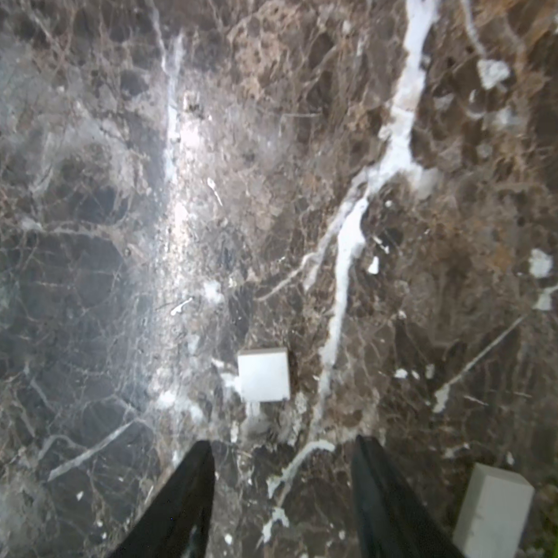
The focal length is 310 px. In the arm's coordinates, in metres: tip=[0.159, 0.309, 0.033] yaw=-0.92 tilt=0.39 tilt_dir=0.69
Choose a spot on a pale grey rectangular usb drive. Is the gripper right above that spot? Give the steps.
Pale grey rectangular usb drive: pixel (494, 501)
Going straight down, the gripper lands at: (288, 413)
Error right in the picture ≈ 0.075 m
Error up in the picture ≈ -0.026 m
Picture right, in the arm's axes = (cos(yaw), sin(yaw)) = (cos(-0.92), sin(-0.92)) = (0.606, -0.796)
Picture up, in the arm's axes = (-sin(yaw), cos(yaw)) = (0.796, 0.606)
Move = error right · picture right + error up · picture up = 0.075 · (0.606, -0.796) + (-0.026) · (0.796, 0.606) = (0.025, -0.075) m
New position = tip + move = (0.159, 0.309) + (0.025, -0.075) = (0.184, 0.234) m
Distance to move = √(0.025² + (-0.075)²) = 0.079 m
Lined up (within 0.02 m)? 0.079 ≥ 0.02, so no
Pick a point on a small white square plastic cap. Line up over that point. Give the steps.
Small white square plastic cap: pixel (263, 375)
Going straight down, the gripper lands at: (288, 413)
Error right in the picture ≈ -0.009 m
Error up in the picture ≈ 0.017 m
Picture right, in the arm's axes = (cos(yaw), sin(yaw)) = (cos(-0.92), sin(-0.92)) = (0.606, -0.796)
Picture up, in the arm's axes = (-sin(yaw), cos(yaw)) = (0.796, 0.606)
Move = error right · picture right + error up · picture up = -0.009 · (0.606, -0.796) + 0.017 · (0.796, 0.606) = (0.008, 0.017) m
New position = tip + move = (0.159, 0.309) + (0.008, 0.017) = (0.167, 0.326) m
Distance to move = √(0.008² + 0.017²) = 0.019 m
Lined up already (within 0.02 m)? 0.019 < 0.02, so yes
